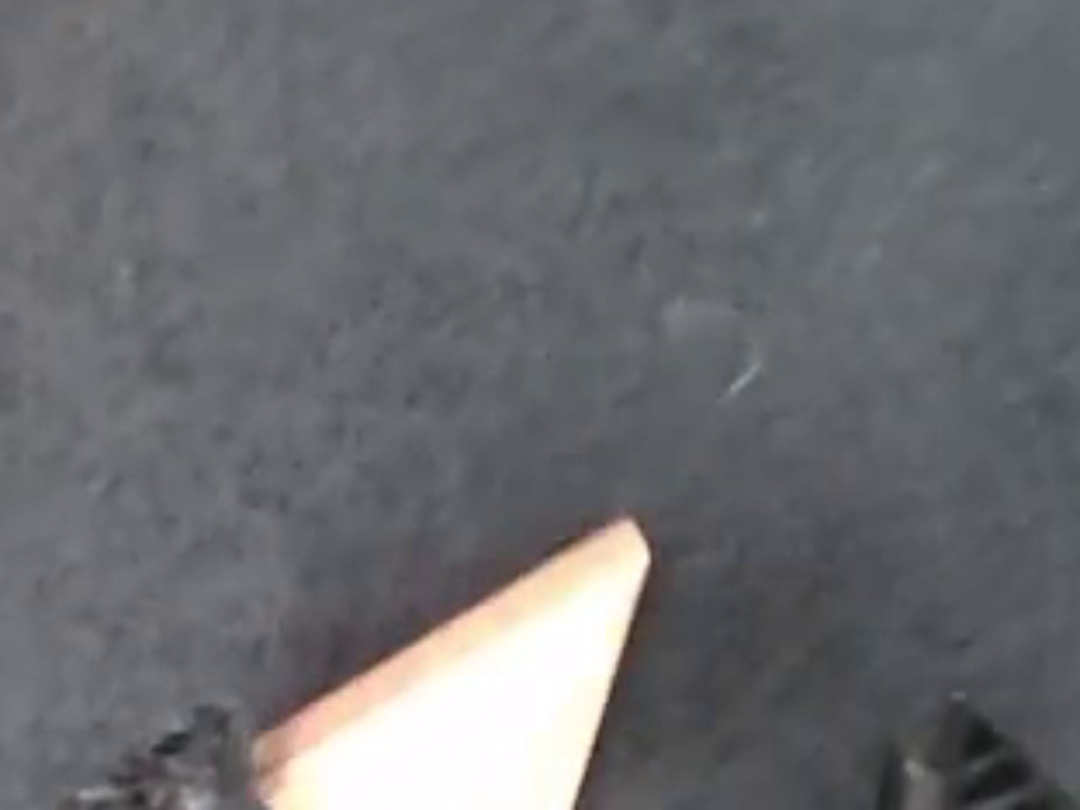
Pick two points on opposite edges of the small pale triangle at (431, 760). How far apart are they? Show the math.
Real size ≈ 2.3 cm
Endpoints: (291, 716), (575, 806)
Apparent size = √((575 - 291)² + (806 - 716)²) = 298 px
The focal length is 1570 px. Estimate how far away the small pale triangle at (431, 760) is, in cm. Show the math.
Depth = focal length · real size / apparent size = 1570 · 2.3 / 298 = 12.1 cm
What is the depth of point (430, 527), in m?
0.120
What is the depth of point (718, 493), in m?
0.119
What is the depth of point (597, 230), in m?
0.111
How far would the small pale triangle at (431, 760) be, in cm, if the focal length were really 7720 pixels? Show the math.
Depth = focal length · real size / apparent size = 7720 · 2.3 / 298 = 59.6 cm
